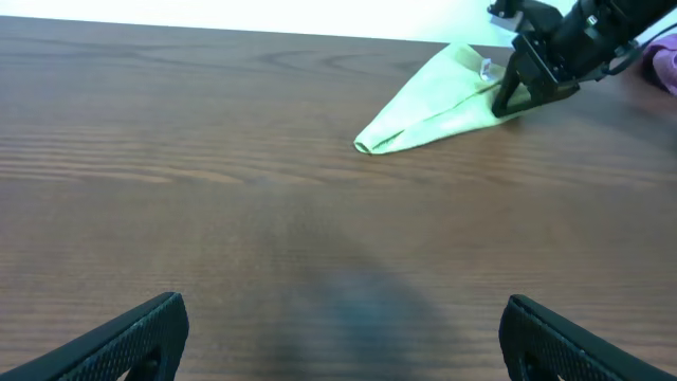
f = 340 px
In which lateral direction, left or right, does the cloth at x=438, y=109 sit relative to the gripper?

Right.

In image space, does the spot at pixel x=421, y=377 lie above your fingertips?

No.

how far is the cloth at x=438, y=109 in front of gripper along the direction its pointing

33.6 cm.

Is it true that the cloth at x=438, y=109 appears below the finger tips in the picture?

No.

